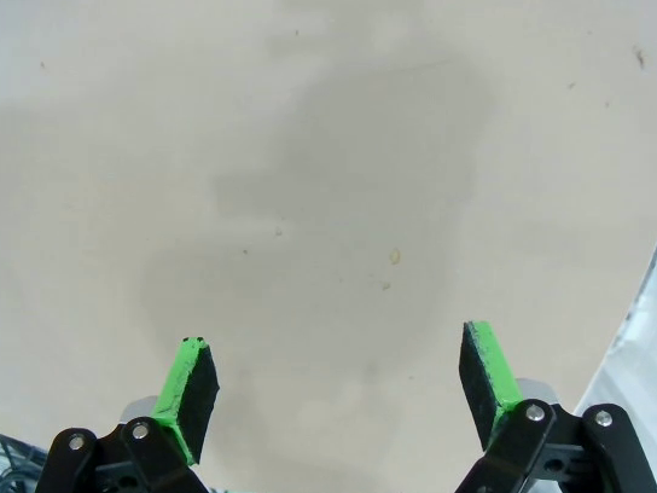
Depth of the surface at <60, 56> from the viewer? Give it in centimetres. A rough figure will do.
22 cm
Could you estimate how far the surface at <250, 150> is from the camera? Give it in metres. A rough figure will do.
0.25 m
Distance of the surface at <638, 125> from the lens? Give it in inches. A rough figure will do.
10 in
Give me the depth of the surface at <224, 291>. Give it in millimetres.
294 mm
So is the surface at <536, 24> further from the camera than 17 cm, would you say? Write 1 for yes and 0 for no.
1
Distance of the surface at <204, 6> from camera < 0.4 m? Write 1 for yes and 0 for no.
1
